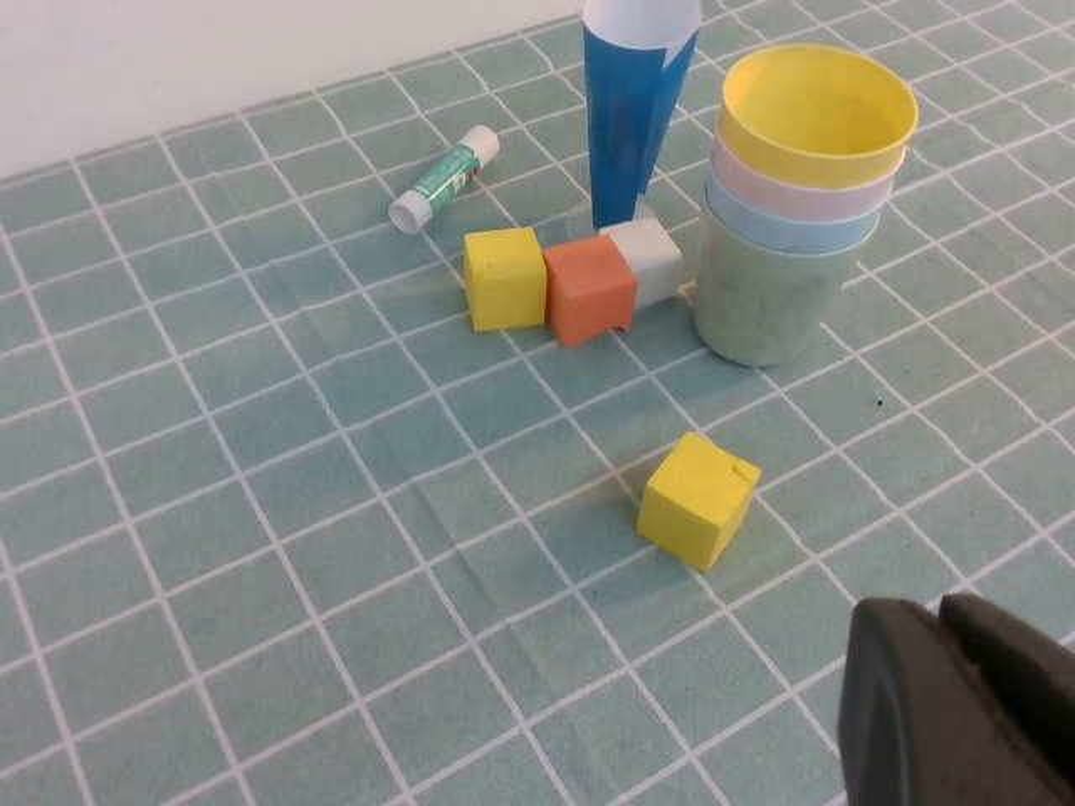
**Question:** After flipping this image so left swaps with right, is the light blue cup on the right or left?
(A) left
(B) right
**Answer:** (A) left

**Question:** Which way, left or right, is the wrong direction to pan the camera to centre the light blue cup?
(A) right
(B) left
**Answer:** (B) left

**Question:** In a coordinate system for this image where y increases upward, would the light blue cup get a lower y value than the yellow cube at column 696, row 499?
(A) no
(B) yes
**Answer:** (A) no

